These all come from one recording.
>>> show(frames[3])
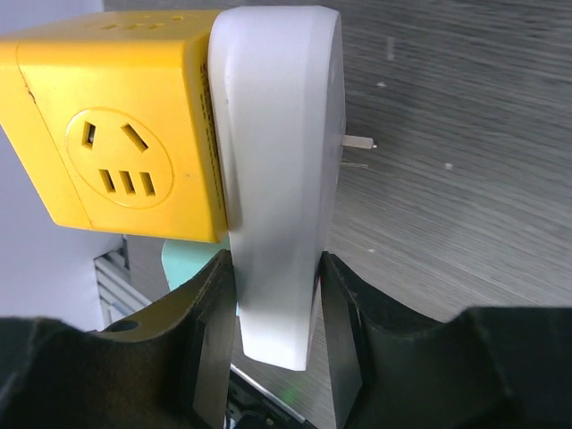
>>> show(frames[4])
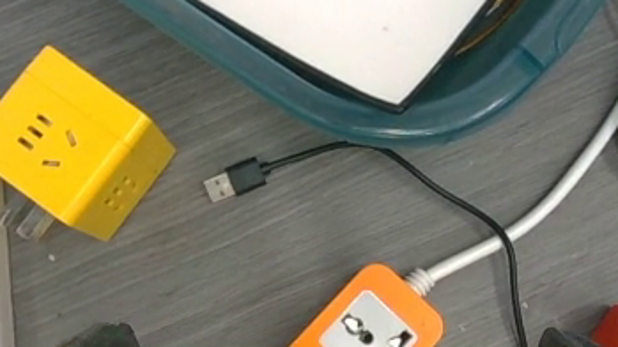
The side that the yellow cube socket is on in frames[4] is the left.
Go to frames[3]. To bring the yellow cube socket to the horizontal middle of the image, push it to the right.
